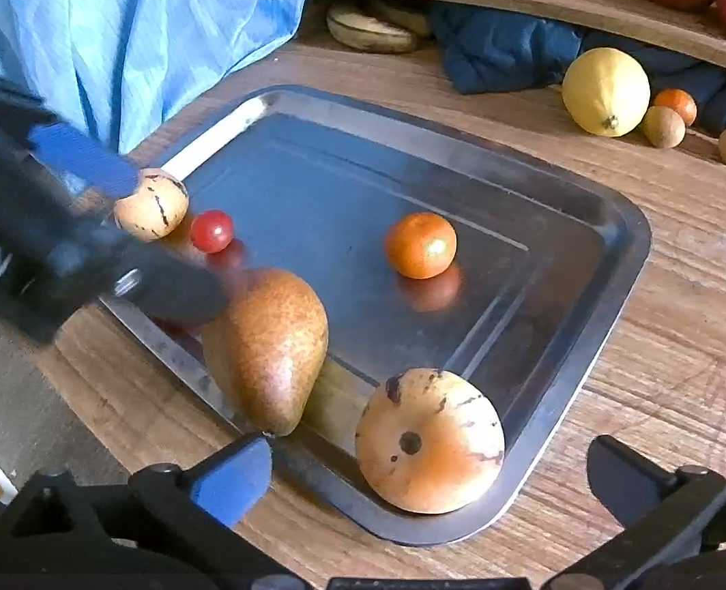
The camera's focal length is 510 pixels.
Give the pixel coordinates of the brown pear. If it isn't there, say 'NOT_FOUND'. Answer: (269, 350)
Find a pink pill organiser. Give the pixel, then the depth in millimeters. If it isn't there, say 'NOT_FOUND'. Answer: NOT_FOUND
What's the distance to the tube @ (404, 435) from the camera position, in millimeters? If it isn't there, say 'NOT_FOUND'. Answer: NOT_FOUND
Find the dark blue cloth. Give the pixel, then the depth in millimeters. If it isn't there, say 'NOT_FOUND'. Answer: (505, 46), 325 millimetres
Where in the image do you see a small tangerine, and how far from the camera (in millimeters)? If it isn't there, say 'NOT_FOUND'. Answer: (677, 106), 267 millimetres
